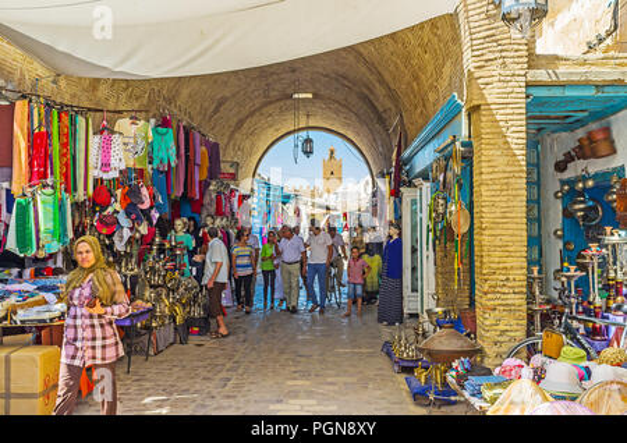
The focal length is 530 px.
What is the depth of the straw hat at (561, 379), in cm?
381.6
